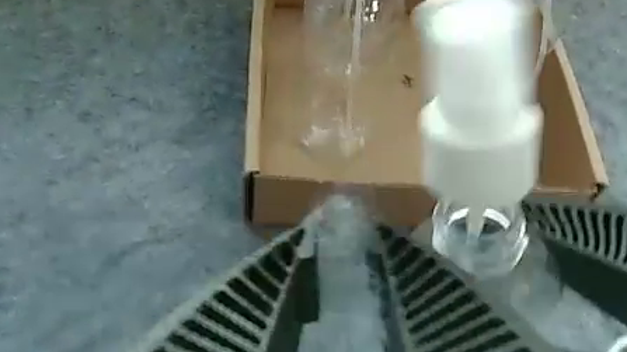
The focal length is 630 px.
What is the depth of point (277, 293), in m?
0.11
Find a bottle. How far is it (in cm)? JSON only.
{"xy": [355, 9], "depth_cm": 23.9}
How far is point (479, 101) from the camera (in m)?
0.12
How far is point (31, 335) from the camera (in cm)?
24.0
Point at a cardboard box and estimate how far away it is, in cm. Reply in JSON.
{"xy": [286, 183], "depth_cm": 25.3}
